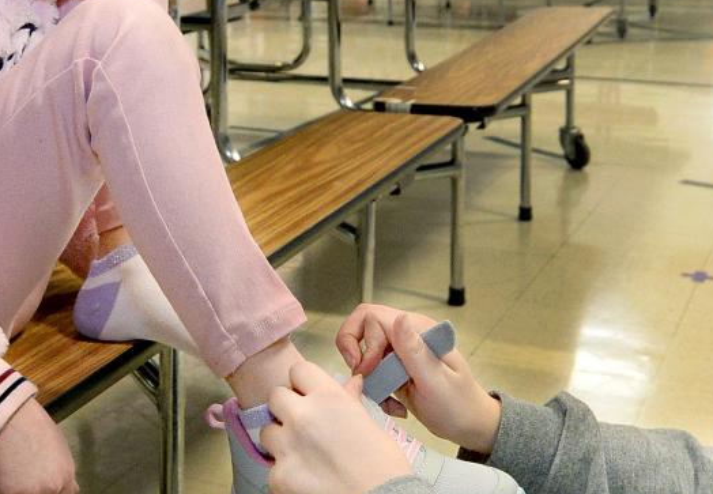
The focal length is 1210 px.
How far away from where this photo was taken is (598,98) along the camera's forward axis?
481 centimetres

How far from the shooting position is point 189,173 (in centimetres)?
110

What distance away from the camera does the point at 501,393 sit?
94 cm

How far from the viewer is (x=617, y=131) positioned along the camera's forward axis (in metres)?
4.22

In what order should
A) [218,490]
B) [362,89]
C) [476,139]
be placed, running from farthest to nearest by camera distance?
1. [362,89]
2. [476,139]
3. [218,490]

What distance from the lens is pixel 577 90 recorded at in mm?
5001

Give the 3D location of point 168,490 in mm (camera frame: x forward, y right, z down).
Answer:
(1407, -210, 276)

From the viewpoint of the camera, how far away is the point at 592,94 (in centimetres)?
489

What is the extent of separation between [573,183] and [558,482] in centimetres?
274

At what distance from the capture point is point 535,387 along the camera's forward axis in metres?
2.12

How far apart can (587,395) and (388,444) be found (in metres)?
1.44

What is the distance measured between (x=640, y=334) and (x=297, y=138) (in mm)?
782

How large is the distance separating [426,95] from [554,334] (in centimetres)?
63

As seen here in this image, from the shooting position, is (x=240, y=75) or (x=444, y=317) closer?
(x=444, y=317)

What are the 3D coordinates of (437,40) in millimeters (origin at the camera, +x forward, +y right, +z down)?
(6422, 436, -1104)

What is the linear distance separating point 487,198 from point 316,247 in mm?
632

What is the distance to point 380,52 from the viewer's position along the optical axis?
19.6ft

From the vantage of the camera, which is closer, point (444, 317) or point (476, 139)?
point (444, 317)

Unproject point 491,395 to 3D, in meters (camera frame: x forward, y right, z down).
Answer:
(0.91, 0.10, 0.11)

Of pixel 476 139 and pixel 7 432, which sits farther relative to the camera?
pixel 476 139

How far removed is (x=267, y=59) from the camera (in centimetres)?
573

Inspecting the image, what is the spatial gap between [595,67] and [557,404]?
4858mm

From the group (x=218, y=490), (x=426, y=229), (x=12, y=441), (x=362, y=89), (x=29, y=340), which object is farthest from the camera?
(x=362, y=89)
